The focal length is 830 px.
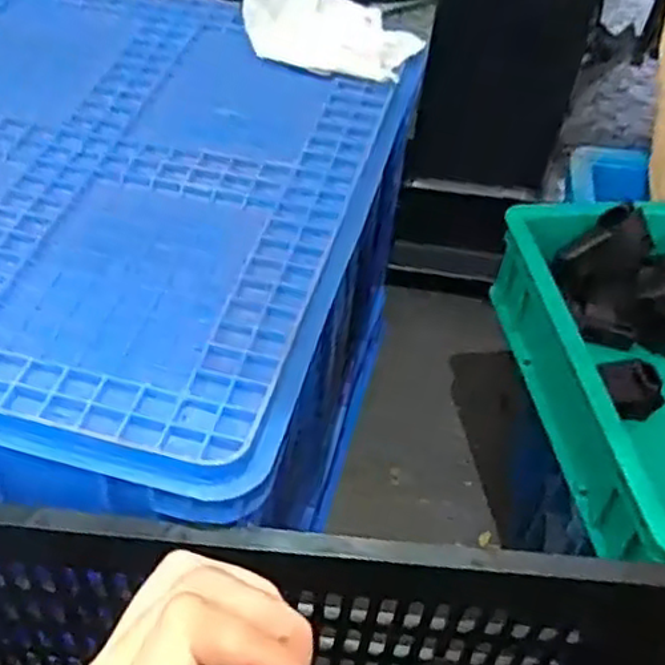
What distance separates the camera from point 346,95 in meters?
0.725

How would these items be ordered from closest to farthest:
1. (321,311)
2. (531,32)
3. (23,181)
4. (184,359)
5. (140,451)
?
(140,451), (184,359), (321,311), (23,181), (531,32)

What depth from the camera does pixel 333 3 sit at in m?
0.800

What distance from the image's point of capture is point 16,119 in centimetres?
68.5

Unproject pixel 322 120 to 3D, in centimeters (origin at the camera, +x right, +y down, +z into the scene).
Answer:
(-1.2, -16.2, 70.1)

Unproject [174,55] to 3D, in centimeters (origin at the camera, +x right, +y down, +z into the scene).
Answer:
(-14.1, -23.5, 76.6)

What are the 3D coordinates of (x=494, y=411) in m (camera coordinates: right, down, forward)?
(0.172, 0.090, 0.923)

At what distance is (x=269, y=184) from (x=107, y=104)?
17.1 cm

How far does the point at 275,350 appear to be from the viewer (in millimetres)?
515

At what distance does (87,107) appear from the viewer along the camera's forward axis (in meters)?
0.702

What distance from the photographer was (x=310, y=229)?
0.600 m

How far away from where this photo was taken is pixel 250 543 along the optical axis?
1.474 feet

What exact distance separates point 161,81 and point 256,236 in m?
0.218

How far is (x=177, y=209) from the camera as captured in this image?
61.8 cm

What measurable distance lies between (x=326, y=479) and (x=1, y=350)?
1.394ft

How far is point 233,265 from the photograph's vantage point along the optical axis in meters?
0.573

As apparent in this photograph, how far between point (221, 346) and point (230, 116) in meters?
0.265

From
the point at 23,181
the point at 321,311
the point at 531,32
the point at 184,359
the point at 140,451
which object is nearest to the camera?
the point at 140,451

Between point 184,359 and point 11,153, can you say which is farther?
point 11,153

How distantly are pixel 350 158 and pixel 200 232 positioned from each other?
0.447 feet

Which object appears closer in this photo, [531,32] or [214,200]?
[214,200]

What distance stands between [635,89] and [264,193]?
0.667 metres

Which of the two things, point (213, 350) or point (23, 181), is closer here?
point (213, 350)
